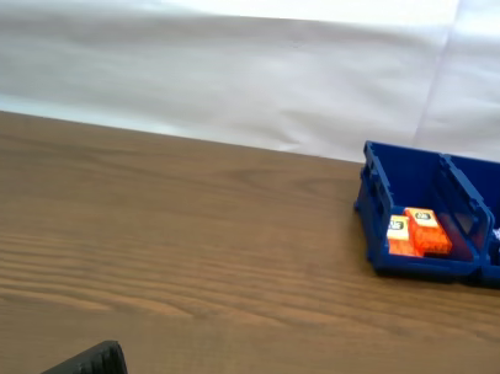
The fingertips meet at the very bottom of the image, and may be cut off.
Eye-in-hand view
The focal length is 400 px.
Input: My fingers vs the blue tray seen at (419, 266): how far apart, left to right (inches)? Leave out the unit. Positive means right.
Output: 3.4
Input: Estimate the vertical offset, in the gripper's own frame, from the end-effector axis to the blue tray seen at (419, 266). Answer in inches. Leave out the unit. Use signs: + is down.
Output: 5.1
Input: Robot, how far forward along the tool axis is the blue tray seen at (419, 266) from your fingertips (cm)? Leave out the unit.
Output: 25.2
